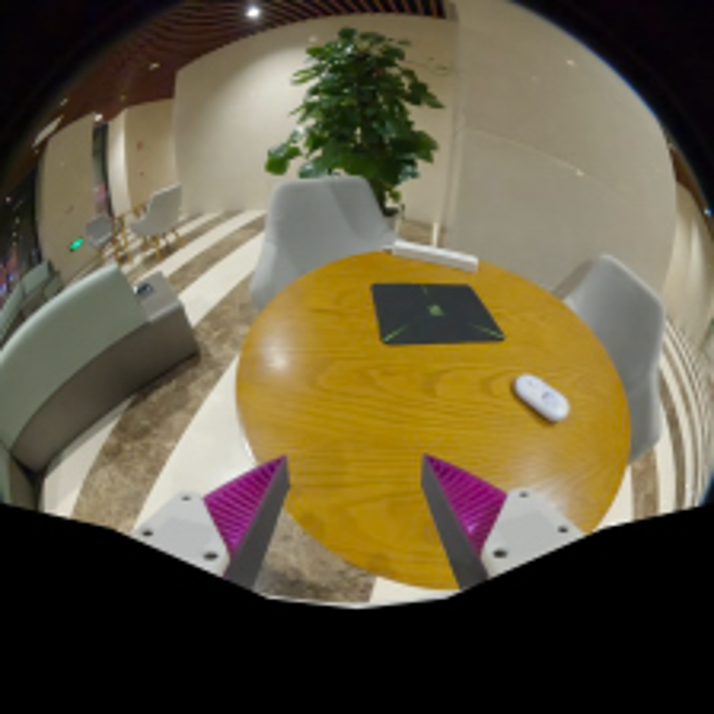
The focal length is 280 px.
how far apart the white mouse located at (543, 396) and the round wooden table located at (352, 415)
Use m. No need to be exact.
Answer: about 0.3m
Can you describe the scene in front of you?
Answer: I see a round wooden table with a dark mat, a white mouse and a long white object on it. Pale chairs stand around the table, and a large leafy green plant is behind it. Further back on the left are curved seating and more chairs on a striped floor.
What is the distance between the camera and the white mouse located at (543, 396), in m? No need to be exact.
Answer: about 0.4m
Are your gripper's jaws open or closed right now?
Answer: Open
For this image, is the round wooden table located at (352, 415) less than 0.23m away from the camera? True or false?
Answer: false
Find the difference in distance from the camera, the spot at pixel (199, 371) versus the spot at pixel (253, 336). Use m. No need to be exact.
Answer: about 1.0m
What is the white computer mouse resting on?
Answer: The white mouse is resting on the wooden table.
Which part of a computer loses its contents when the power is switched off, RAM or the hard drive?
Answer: RAM
